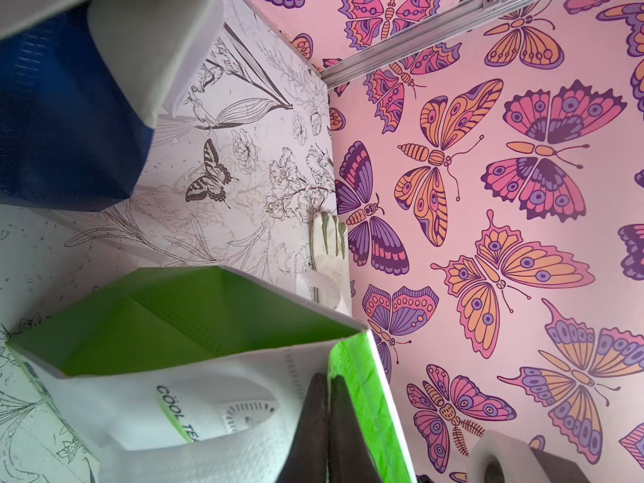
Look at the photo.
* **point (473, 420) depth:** 545 millimeters.
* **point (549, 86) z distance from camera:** 470 millimeters.
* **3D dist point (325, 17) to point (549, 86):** 430 millimeters.
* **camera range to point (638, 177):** 412 millimeters.
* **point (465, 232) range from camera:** 547 millimeters.
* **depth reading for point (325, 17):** 519 millimeters.
